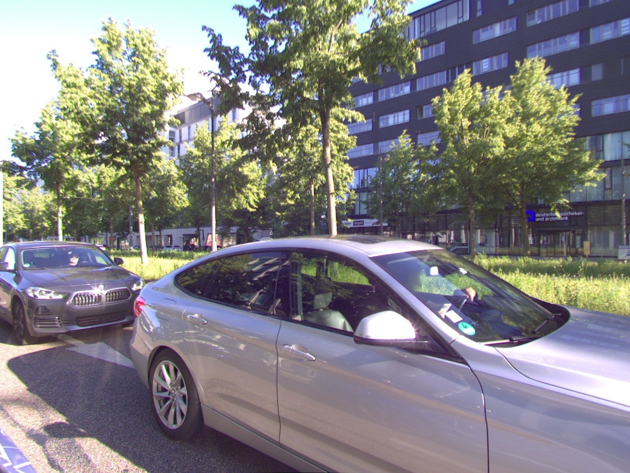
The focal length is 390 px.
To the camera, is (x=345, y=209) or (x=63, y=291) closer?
(x=63, y=291)

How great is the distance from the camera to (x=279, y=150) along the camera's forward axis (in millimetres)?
11022

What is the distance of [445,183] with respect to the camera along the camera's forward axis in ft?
63.8

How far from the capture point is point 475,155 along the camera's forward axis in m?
18.0

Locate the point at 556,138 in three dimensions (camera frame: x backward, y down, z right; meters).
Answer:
(-25.81, -6.15, 15.54)

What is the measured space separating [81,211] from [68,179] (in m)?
31.5

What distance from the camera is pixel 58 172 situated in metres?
21.5

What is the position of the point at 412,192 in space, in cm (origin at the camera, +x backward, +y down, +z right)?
(-3375, -361, 822)

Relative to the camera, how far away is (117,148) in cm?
1515

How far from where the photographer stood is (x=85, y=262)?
7.74m

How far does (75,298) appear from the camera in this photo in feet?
18.3

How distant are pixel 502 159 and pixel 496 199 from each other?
10436 millimetres

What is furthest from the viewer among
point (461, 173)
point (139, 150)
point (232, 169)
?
point (232, 169)

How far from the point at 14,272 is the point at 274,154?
7.25m

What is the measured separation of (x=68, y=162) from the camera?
22351mm

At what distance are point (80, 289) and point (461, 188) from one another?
16.6 metres

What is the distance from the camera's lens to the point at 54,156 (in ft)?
68.0

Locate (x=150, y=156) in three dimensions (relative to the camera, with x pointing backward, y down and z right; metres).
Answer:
(-15.71, -3.15, -6.69)

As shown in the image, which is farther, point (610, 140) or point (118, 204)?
point (118, 204)

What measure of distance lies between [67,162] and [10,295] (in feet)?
73.4

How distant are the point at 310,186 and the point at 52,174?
14942 mm

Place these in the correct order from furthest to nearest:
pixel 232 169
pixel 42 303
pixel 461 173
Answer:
pixel 232 169 > pixel 461 173 > pixel 42 303

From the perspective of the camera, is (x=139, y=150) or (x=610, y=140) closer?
(x=139, y=150)
